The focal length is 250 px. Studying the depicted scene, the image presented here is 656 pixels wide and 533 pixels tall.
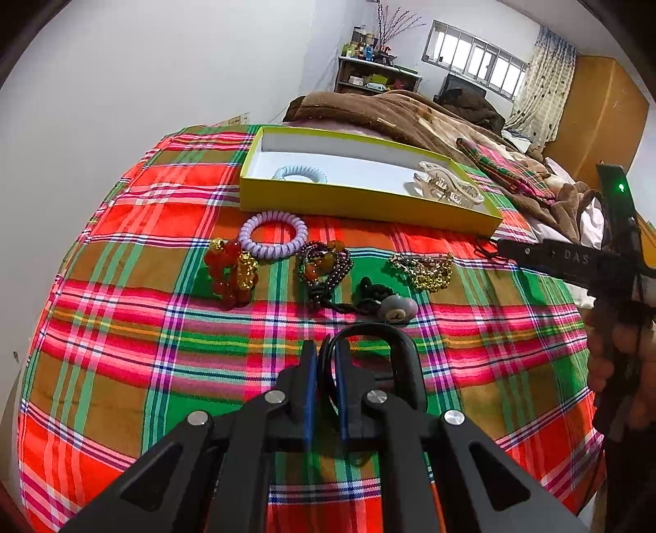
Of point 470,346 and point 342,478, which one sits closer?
point 342,478

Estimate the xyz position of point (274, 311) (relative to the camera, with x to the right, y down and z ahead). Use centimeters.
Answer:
(-3.0, 1.8, 15.2)

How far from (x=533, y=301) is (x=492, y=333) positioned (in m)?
0.10

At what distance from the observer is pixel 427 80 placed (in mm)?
1707

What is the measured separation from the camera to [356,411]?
0.07 m

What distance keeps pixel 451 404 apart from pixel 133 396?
0.18 metres

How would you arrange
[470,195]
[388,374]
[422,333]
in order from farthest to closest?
[470,195], [422,333], [388,374]

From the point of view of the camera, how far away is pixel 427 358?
14.5 centimetres

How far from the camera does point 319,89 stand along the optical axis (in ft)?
5.23

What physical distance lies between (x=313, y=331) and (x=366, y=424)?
8.4 cm

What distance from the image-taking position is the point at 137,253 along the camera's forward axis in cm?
15.7

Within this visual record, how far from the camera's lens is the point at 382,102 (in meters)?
0.56

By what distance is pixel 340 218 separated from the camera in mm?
217

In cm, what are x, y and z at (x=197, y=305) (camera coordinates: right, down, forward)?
(-7.9, 1.5, 14.4)

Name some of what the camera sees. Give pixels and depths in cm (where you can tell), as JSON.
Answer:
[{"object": "yellow box", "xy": [368, 205], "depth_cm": 20.6}, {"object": "black band", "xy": [404, 361]}]

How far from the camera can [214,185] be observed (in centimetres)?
22.5

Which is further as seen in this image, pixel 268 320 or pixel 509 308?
pixel 509 308

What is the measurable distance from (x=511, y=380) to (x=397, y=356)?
108mm
